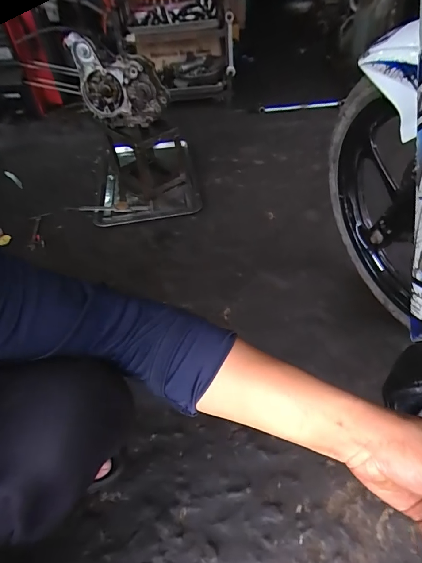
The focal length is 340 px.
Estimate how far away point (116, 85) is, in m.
0.924
